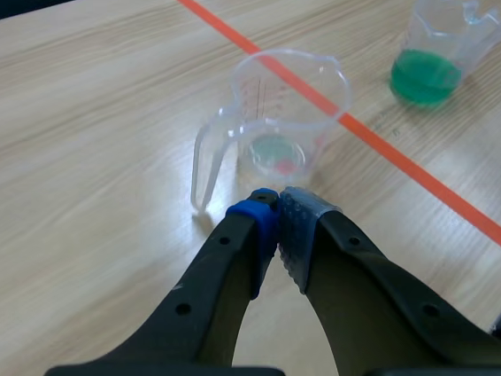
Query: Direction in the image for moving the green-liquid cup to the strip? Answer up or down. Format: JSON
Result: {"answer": "down"}
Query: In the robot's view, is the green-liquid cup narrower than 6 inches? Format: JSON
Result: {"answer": true}
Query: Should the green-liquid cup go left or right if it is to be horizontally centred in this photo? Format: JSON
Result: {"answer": "left"}
